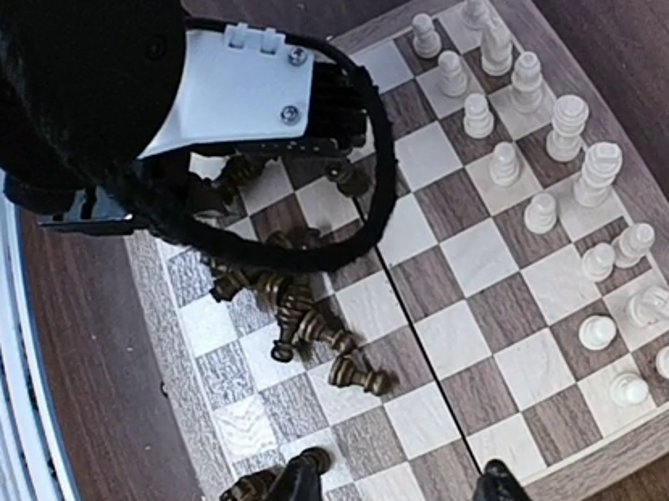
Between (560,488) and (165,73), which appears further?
(560,488)

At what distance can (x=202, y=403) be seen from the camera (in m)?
0.290

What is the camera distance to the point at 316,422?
0.882 feet

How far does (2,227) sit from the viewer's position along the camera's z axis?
40.4cm

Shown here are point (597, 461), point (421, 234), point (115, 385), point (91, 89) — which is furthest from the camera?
point (115, 385)

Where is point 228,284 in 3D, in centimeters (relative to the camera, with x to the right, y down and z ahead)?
(-5.3, 1.7, 27.1)

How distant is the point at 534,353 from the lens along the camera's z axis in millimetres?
243

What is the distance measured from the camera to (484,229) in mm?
263

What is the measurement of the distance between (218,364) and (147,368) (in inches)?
2.79

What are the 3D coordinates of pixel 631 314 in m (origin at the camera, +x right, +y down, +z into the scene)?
(0.135, 0.033, 0.226)

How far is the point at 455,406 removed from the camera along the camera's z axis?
0.249 m

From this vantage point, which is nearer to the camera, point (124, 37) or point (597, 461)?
point (124, 37)

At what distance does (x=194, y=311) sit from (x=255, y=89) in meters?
0.153

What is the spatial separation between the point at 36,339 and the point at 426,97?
0.323 metres

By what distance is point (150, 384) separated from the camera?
330 millimetres

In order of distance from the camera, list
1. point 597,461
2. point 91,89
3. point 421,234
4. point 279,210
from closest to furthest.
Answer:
point 91,89
point 597,461
point 421,234
point 279,210

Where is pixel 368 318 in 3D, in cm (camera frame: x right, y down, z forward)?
(1.7, 3.4, 27.2)

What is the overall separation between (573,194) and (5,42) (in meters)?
0.248

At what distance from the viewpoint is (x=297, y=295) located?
0.885 feet

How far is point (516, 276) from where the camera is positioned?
0.254 metres

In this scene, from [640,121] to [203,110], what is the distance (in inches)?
9.37

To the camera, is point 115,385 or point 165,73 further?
point 115,385

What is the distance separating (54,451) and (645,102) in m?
0.452
